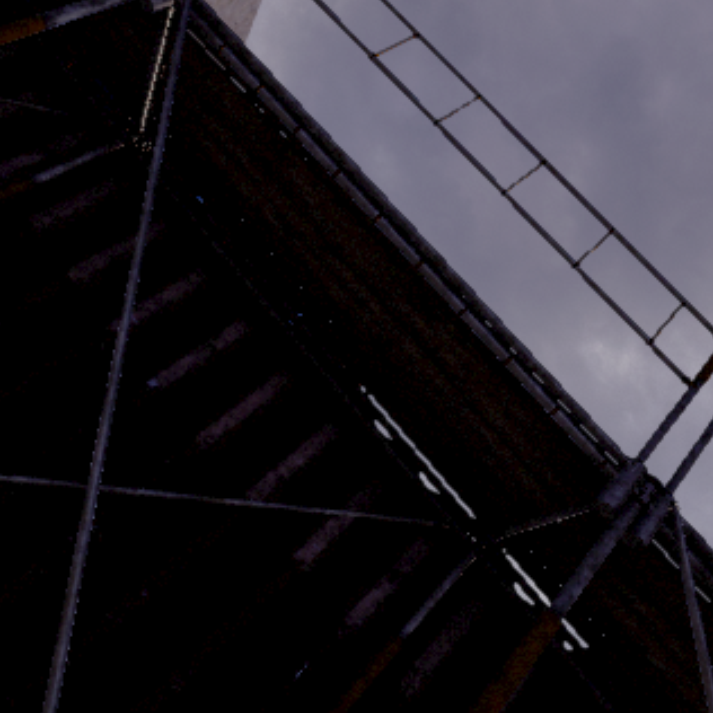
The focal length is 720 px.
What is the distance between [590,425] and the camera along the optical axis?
4.12 meters

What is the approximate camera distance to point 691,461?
14.2 feet

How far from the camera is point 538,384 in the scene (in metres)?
4.08

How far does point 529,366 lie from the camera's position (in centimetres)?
415

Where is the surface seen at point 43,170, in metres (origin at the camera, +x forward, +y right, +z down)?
(5.15, -2.40, -1.44)

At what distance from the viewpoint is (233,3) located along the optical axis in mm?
18656

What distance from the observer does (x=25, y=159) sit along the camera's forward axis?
5059 millimetres

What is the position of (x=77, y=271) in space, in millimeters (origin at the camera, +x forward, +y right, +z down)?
(4895, -2004, -621)

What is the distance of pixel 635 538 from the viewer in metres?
3.93

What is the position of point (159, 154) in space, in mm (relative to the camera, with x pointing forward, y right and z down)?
(3572, -1032, -1061)

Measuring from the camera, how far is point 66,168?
199 inches

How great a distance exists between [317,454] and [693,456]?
2.27 m

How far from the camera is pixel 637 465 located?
4.10 m
